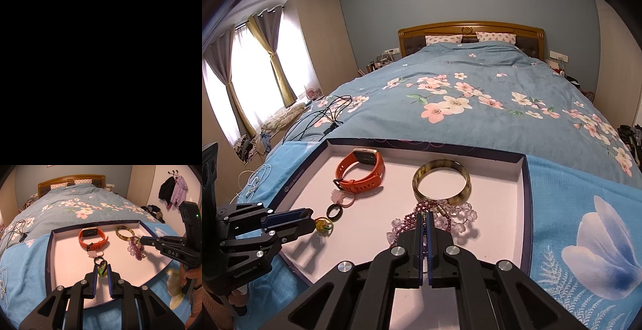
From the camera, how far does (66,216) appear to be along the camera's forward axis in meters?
0.371

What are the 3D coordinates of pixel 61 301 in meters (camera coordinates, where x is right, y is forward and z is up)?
(-0.037, 0.052, -0.050)

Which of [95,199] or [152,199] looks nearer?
[95,199]

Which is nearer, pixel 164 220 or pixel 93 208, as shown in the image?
pixel 93 208

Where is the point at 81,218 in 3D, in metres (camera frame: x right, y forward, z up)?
(-0.110, 0.389, 0.154)

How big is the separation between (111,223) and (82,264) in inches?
5.87

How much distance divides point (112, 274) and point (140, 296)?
0.149 ft

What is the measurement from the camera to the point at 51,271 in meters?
0.120

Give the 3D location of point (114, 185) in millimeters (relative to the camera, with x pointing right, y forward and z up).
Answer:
(376, 1764, 1817)

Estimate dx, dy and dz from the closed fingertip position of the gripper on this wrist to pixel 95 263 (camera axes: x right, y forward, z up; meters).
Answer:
(-0.013, 0.024, 0.002)

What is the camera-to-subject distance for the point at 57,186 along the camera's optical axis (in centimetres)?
116.5

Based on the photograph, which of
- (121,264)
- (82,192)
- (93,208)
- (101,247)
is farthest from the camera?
(82,192)

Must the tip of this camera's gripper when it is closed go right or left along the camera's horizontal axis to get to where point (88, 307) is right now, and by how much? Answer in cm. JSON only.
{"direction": "left", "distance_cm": 1.7}

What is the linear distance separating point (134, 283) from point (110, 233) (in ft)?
0.496

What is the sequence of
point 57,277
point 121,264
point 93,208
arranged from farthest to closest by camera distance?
point 93,208
point 121,264
point 57,277

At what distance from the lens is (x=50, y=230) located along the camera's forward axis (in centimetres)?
31.3

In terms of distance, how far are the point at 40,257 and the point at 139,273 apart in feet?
0.757

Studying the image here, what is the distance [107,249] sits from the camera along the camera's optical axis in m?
0.185

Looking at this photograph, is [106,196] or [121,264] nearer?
[121,264]

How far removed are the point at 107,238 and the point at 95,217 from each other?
276 millimetres

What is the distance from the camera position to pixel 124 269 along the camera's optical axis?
154mm

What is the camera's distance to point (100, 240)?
205 millimetres

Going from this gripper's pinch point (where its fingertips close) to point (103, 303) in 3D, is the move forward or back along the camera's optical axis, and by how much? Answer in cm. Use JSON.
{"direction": "back", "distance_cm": 4.7}

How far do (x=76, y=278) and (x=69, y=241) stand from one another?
0.333 ft

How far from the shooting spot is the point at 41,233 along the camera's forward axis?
0.292m

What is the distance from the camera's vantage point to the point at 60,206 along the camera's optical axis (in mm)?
438

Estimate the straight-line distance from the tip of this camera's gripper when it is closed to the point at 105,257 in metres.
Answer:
0.041
